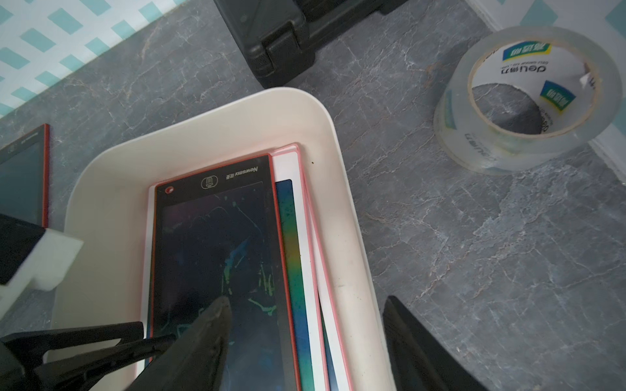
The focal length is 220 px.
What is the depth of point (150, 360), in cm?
17.7
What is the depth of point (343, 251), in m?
0.197
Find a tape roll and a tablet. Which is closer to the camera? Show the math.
Tape roll: pixel (548, 61), depth ~ 17.9 cm
Tablet: pixel (216, 243), depth ~ 22.6 cm
Depths: 17.9 < 22.6
Answer: tape roll
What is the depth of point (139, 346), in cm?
16.3
